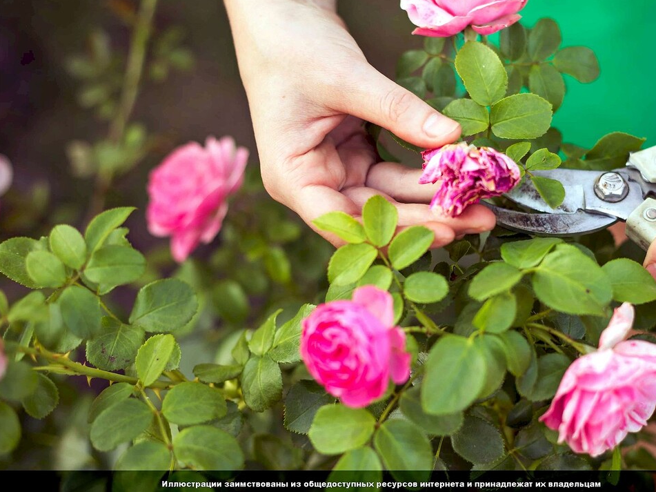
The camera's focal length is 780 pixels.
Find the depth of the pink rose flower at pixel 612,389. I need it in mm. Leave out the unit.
320
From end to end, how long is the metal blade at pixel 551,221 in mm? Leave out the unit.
72
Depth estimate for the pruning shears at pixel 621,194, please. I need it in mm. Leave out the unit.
426
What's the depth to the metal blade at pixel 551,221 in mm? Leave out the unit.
425
